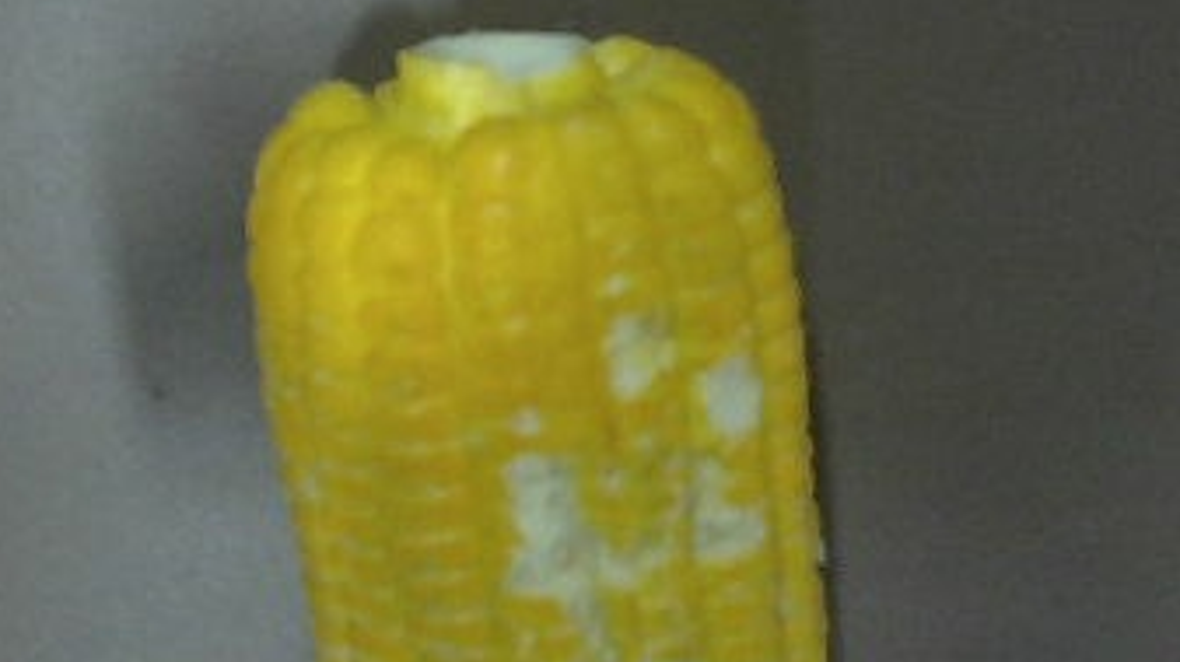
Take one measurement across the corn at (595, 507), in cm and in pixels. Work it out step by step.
Actual size: about 4.7 cm
Endpoints: (299, 534), (809, 489)
Size in pixels = sqrt((809 - 299)^2 + (534 - 489)^2) = 512 px
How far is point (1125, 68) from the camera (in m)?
0.176
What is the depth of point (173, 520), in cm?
18.8
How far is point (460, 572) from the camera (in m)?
0.137
